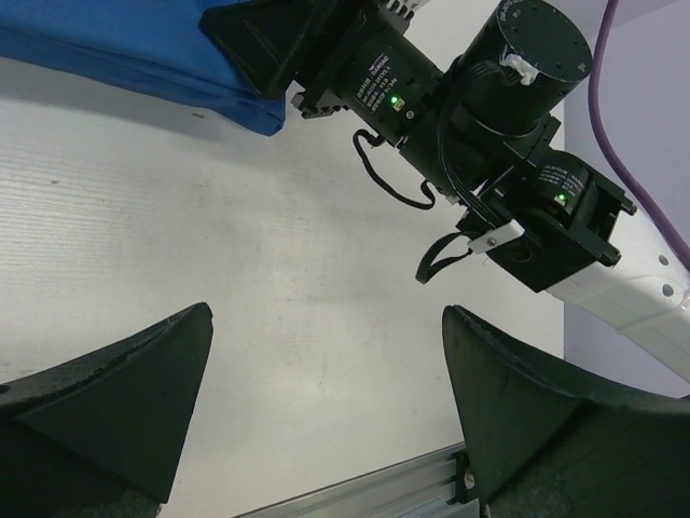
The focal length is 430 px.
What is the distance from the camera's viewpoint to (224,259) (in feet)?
1.198

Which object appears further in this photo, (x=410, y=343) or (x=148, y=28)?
(x=410, y=343)

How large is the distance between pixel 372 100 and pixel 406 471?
431 millimetres

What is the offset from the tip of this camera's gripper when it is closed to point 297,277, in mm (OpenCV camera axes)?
(-39, -4, 263)

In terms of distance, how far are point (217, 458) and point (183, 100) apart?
29.1 centimetres

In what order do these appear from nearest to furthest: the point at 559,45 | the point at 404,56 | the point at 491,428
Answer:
1. the point at 491,428
2. the point at 559,45
3. the point at 404,56

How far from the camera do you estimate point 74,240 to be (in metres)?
0.294

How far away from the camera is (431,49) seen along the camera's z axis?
1.825 feet

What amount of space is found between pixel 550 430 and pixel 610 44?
102.4cm

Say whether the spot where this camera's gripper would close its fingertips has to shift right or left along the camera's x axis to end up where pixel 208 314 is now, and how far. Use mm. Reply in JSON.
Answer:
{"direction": "left", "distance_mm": 42}

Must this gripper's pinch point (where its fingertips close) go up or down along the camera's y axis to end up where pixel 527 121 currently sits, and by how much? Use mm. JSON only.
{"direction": "up", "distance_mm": 93}

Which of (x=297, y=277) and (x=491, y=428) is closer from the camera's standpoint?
(x=491, y=428)

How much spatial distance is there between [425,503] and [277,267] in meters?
0.364

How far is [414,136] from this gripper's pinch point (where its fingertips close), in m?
0.157

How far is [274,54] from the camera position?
268mm

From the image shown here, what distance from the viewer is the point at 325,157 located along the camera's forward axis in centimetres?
43.5

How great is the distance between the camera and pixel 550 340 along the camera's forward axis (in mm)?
754

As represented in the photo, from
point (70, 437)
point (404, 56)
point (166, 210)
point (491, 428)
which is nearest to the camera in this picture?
point (70, 437)

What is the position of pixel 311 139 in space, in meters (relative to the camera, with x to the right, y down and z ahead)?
(-0.032, -0.124, 0.424)

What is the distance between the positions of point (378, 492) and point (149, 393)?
0.449m

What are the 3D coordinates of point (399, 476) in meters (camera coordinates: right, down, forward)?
(0.067, 0.251, 0.499)

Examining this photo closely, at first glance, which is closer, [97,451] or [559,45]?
[97,451]

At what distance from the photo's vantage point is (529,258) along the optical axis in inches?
10.24

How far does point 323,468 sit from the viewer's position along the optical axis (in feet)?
1.406

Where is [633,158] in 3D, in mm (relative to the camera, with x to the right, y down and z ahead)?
(550, -200, 793)

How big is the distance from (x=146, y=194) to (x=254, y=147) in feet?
0.351

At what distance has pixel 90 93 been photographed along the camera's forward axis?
301 mm
